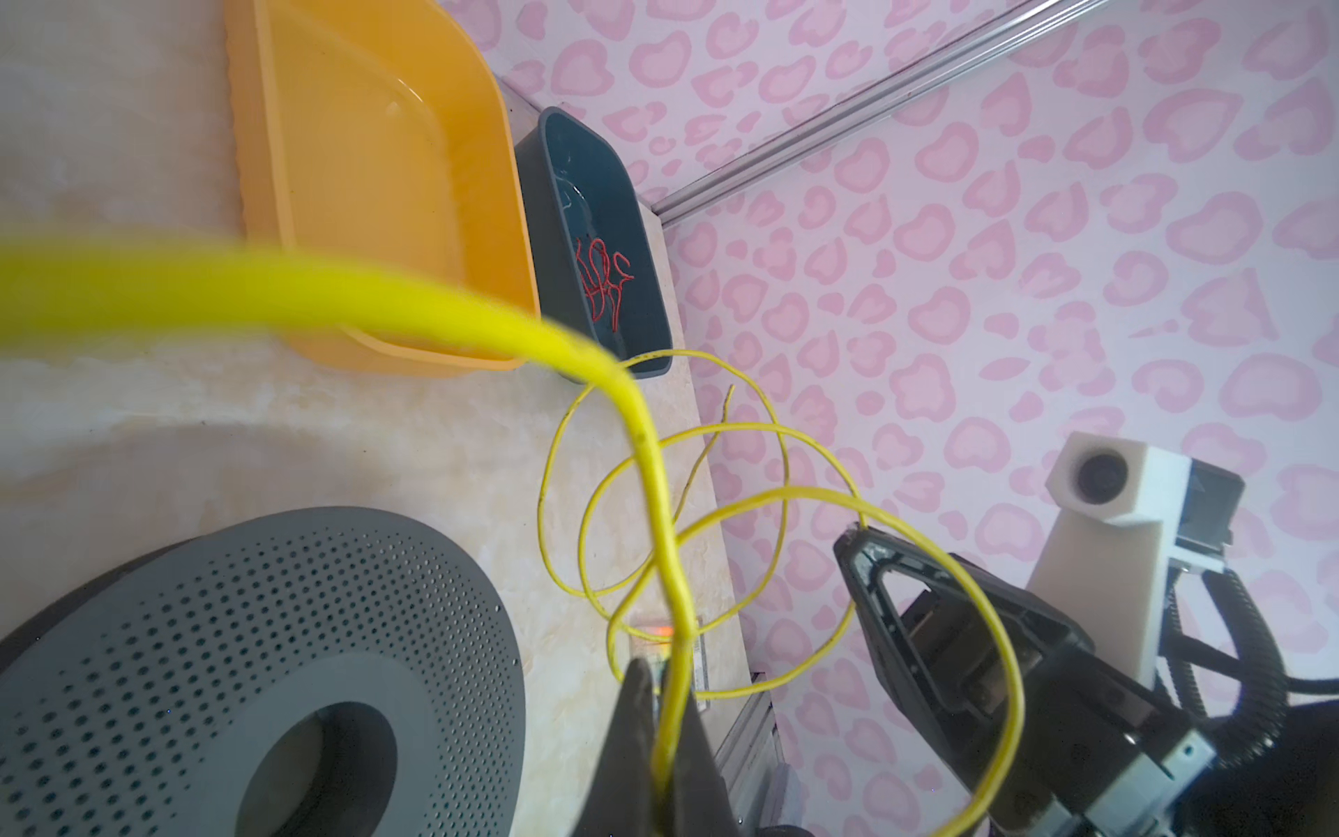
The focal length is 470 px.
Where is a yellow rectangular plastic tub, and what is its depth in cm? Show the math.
Position in the image: (369, 111)
Endpoints: (239, 169), (512, 148)
Span in the image = sqrt((512 - 239)^2 + (169 - 148)^2) = 274 px
Real span: about 17.7 cm
Depth = focal length * real span / span in the image = 470 * 17.7 / 274 = 30.4 cm
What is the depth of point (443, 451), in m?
0.327
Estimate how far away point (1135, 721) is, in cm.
15.4
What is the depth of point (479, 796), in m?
0.226
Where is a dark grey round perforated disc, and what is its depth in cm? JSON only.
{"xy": [314, 612], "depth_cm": 18.5}
